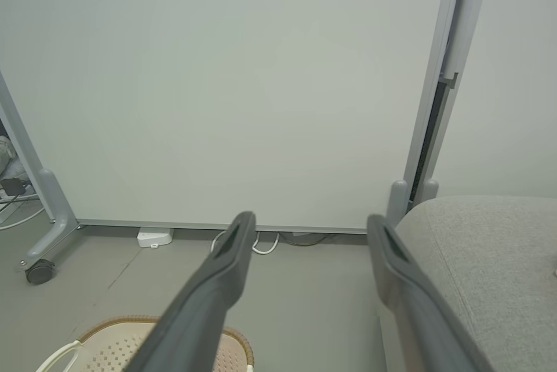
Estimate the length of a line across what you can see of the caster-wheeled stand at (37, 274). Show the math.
True size: about 6.6 cm
Edges: (30, 281), (52, 263)
Size in pixels = sqrt((52 - 30)^2 + (281 - 263)^2) = 28 px
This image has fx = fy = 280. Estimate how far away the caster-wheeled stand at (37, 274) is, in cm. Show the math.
Depth = focal length * true size / size in pixels = 280 * 6.6 / 28 = 66.0 cm
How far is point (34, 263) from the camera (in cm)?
69.6
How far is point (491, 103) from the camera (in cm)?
61.2
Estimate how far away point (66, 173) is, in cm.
73.3
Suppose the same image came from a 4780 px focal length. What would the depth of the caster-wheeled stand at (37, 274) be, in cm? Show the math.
Depth = focal length * true size / size in pixels = 4780 * 6.6 / 28 = 1126.7 cm
